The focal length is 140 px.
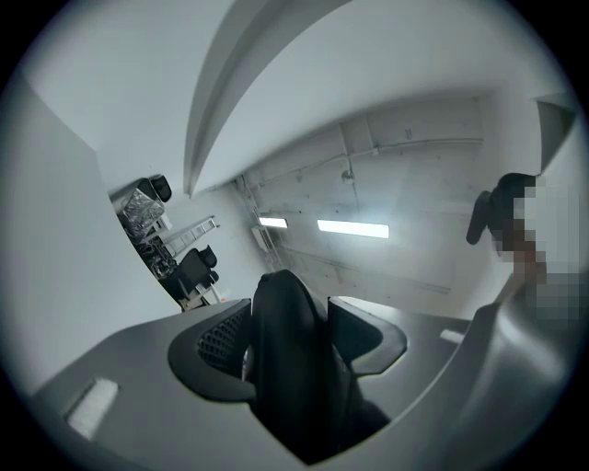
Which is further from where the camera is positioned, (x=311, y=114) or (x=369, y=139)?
(x=369, y=139)

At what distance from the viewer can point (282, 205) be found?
3849 mm

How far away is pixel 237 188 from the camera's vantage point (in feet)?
15.456

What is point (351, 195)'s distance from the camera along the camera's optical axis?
2342mm

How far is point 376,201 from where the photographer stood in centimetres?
206.4

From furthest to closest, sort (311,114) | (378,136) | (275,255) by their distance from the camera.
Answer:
(275,255)
(378,136)
(311,114)

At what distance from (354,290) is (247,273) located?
12.850ft

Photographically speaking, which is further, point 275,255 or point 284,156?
point 275,255

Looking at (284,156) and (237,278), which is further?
(237,278)

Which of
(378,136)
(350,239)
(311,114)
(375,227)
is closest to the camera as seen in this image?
(311,114)

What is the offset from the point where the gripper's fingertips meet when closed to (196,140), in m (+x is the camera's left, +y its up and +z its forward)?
(0.826, 0.859, 0.821)

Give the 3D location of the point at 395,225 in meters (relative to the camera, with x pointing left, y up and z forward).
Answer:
(-1.759, 0.124, 2.026)

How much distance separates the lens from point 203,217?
13.376 ft

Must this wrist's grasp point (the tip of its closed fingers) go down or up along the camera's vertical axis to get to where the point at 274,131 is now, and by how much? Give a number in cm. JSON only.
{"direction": "up", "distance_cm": 106.9}

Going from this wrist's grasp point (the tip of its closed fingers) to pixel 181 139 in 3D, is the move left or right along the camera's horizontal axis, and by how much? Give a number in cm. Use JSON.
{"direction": "left", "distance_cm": 85.1}

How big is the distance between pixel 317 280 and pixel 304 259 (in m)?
0.923

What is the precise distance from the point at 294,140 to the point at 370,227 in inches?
68.78

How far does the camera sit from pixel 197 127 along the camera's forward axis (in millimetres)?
746

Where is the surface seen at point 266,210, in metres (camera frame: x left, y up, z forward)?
(0.822, 0.767, 4.551)

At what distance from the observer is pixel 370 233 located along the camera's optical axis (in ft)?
6.142

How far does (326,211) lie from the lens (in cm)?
296.0

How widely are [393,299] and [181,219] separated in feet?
20.634

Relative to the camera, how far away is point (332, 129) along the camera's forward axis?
1.693m

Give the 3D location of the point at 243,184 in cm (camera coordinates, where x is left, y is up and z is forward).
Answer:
(156.5, 160.5, 429.8)

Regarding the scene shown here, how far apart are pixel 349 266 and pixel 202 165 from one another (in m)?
3.566

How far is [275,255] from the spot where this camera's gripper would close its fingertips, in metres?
5.506

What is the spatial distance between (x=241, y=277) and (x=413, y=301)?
5.432m
